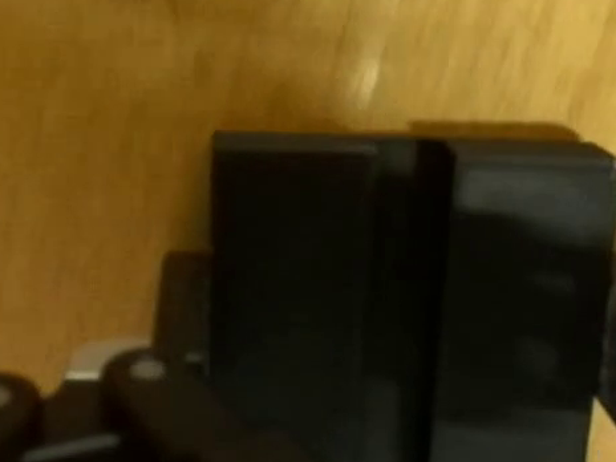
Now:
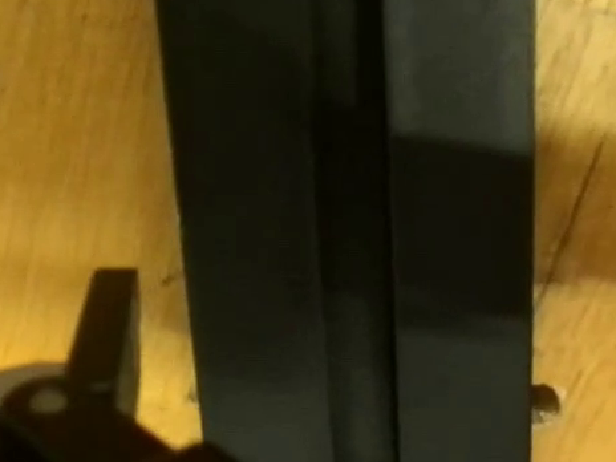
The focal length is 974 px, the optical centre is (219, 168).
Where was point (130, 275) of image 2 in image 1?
on the gripper
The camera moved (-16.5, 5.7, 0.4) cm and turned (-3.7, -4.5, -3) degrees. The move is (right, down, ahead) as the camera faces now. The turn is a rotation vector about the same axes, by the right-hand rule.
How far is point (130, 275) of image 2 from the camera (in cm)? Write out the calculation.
In image 1: it moves with the camera, so can't triangulate
Depth ≈ 15.0 cm
